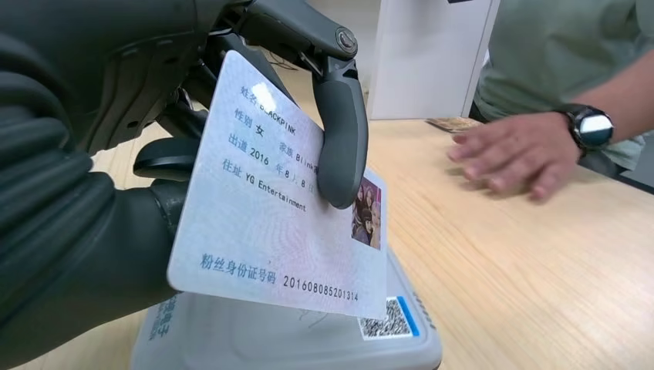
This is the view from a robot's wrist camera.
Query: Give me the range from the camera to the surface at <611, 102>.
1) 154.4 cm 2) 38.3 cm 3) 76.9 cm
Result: 2) 38.3 cm
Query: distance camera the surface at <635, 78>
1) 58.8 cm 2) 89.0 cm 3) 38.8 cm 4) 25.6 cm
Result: 3) 38.8 cm
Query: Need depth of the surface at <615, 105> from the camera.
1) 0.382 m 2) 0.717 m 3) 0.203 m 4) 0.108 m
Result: 1) 0.382 m
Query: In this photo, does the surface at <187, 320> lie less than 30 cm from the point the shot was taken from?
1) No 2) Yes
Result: 2) Yes
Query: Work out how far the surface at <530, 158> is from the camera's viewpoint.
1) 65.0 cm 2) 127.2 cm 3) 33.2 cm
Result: 3) 33.2 cm
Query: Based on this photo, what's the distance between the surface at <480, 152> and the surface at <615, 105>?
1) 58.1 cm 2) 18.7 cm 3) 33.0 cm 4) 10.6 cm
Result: 2) 18.7 cm
